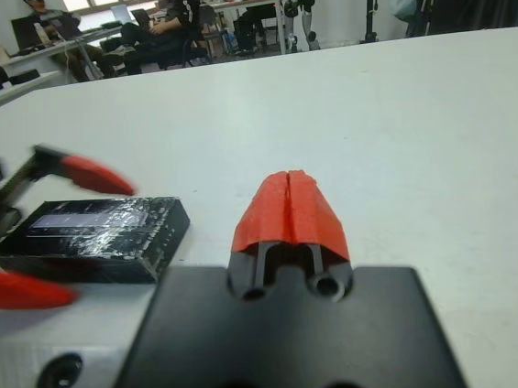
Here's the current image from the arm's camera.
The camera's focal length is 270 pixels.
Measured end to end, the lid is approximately 0.111 m.
